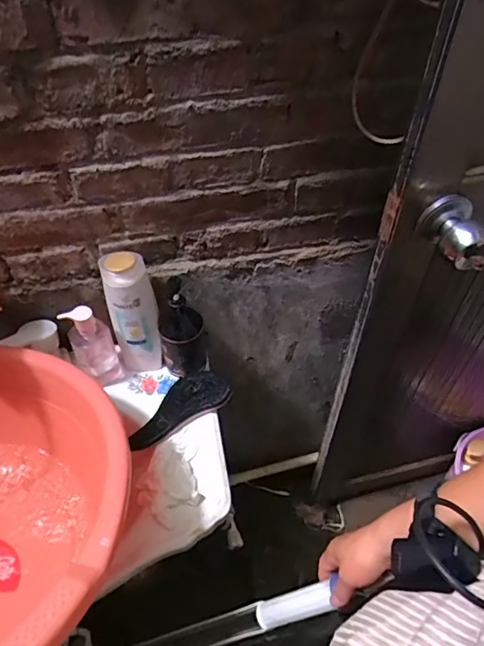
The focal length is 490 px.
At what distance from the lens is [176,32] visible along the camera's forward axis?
0.510m

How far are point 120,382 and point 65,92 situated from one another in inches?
17.86

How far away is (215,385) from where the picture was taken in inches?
30.49

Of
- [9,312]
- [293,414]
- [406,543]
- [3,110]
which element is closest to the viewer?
[406,543]

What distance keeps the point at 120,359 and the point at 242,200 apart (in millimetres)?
345

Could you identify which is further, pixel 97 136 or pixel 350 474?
pixel 350 474

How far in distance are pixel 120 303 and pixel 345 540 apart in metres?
0.435

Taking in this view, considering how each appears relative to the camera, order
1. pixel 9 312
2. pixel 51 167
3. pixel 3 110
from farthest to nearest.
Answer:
1. pixel 9 312
2. pixel 51 167
3. pixel 3 110

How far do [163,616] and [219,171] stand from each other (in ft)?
3.366

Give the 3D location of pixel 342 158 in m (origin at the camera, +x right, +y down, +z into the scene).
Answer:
(0.137, -0.223, 0.660)

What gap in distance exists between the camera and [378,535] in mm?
501

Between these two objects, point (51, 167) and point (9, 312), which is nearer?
point (51, 167)

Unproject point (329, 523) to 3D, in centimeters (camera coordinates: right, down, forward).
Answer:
(24.2, 55.2, 134.0)

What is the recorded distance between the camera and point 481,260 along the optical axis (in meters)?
0.521

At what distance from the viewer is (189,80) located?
1.795 feet

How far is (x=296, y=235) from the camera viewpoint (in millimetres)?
758

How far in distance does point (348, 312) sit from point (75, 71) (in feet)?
1.955

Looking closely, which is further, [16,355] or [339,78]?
[16,355]

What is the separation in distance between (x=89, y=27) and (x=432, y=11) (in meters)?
0.340

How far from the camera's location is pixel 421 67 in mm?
577

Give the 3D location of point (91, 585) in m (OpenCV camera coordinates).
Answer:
(-0.134, 0.234, 0.433)

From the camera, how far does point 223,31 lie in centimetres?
52.5

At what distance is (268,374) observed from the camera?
1.032 meters
